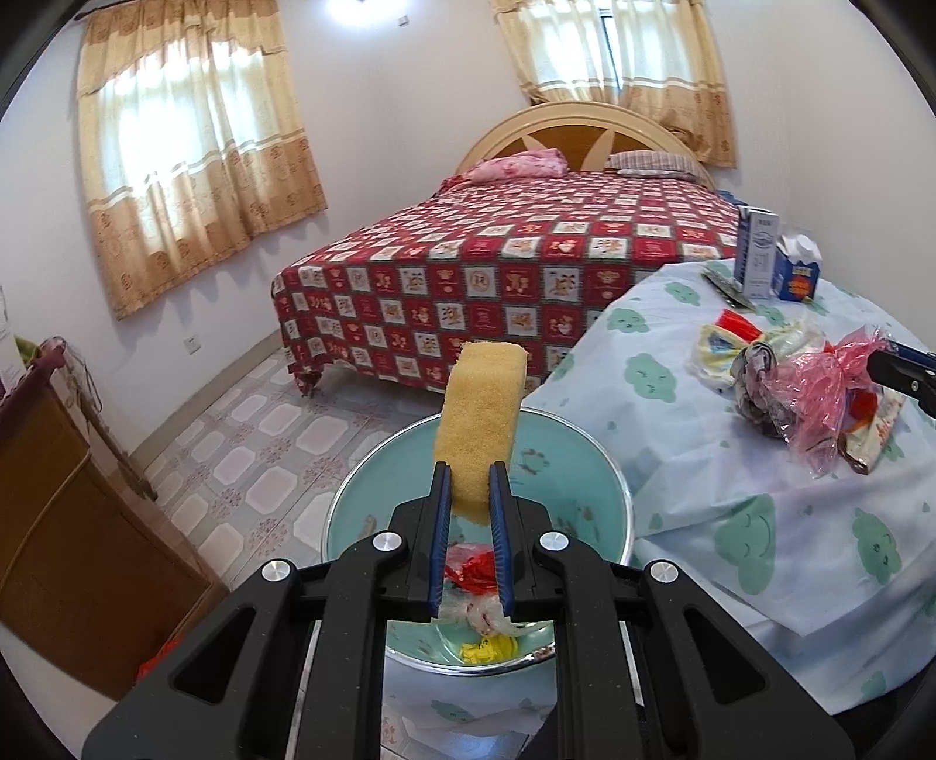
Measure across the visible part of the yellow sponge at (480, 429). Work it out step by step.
Real size ≈ 2.9 cm
Endpoints: (440, 421), (513, 437)
Apparent size = √((513 − 440)² + (437 − 421)²) = 75 px
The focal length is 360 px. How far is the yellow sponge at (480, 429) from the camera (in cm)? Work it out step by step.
Distance from the camera = focal length × real size / apparent size = 360 × 2.9 / 75 = 13.9 cm
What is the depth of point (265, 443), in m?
1.318
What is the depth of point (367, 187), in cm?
246.0
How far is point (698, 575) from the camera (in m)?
0.176
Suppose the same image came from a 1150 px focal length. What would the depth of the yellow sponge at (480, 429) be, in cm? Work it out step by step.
Distance from the camera = focal length × real size / apparent size = 1150 × 2.9 / 75 = 44.5 cm
